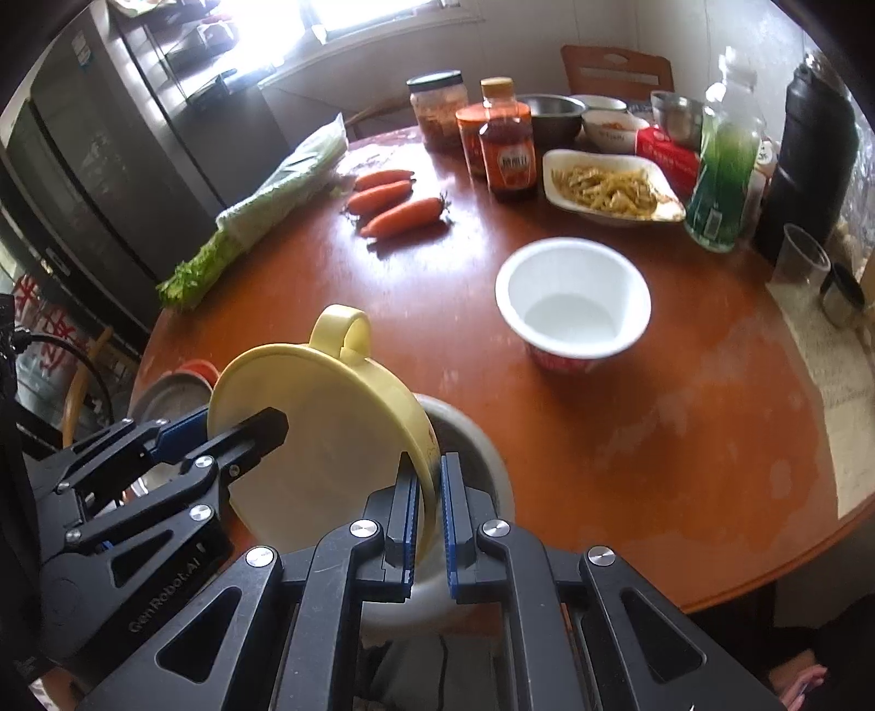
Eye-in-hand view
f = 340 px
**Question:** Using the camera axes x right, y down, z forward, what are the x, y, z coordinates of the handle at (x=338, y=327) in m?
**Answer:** (-0.032, -0.016, 0.111)

